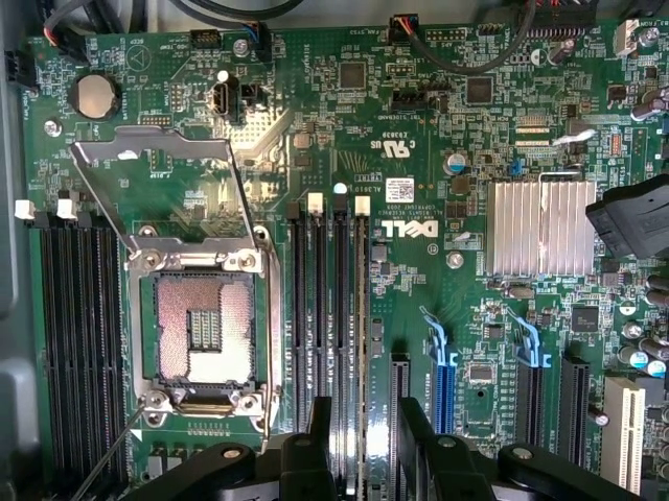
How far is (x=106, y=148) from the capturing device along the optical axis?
152 millimetres

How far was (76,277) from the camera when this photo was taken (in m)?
0.204

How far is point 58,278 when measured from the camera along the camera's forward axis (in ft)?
0.672

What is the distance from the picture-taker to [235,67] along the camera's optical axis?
19.5 centimetres

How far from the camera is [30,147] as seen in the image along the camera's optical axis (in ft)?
0.669

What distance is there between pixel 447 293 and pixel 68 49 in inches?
8.26

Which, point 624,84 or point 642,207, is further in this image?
point 624,84

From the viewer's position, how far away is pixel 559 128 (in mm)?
187

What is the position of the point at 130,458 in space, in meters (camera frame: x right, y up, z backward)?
(-0.107, -0.107, -0.214)

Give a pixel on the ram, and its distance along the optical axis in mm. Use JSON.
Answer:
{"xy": [362, 313], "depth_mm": 198}

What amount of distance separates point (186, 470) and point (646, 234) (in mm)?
144

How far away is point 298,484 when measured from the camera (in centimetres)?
8.1

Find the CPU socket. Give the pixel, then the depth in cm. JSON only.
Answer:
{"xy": [203, 328], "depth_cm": 20.4}

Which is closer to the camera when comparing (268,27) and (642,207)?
(642,207)

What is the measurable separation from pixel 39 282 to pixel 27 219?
3.5cm

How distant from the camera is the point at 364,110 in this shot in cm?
19.2

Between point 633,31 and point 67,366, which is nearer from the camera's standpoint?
point 633,31

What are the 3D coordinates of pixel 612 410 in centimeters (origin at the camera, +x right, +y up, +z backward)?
(12.9, -7.2, -18.8)
